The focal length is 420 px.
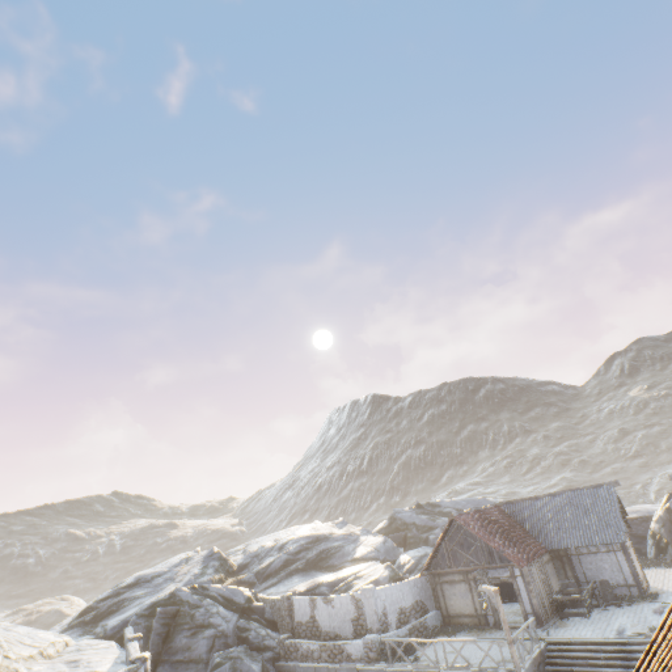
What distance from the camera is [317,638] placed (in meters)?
23.1

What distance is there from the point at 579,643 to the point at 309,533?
82.1 ft

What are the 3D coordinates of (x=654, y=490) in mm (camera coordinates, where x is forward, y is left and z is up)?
(58070, -44361, -22254)

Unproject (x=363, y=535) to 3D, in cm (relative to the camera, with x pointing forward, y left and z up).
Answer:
(3947, -263, -1964)

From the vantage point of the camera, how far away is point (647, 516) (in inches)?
1341

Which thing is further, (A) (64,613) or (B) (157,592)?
(A) (64,613)

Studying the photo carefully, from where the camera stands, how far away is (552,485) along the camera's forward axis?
69.9 m

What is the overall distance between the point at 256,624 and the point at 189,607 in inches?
167

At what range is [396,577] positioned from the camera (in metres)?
28.9

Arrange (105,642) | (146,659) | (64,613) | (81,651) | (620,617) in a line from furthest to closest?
1. (64,613)
2. (105,642)
3. (81,651)
4. (620,617)
5. (146,659)

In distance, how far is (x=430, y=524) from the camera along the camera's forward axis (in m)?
41.8

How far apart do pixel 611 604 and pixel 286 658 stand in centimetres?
1829

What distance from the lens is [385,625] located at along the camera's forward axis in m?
21.7

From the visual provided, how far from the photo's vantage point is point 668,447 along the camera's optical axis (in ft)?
236

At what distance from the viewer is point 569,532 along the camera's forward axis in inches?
995

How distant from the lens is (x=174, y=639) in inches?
930

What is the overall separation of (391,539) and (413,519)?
10.1ft

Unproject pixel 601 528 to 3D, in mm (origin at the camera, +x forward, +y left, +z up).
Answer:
(24297, -15606, -11600)

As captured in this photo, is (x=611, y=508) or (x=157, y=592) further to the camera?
(x=157, y=592)

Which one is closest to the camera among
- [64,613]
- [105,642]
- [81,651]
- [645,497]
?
[81,651]

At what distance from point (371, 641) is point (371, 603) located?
1.82 m

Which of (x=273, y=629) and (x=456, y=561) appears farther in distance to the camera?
(x=273, y=629)

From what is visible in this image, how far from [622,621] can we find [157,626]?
25.0 m
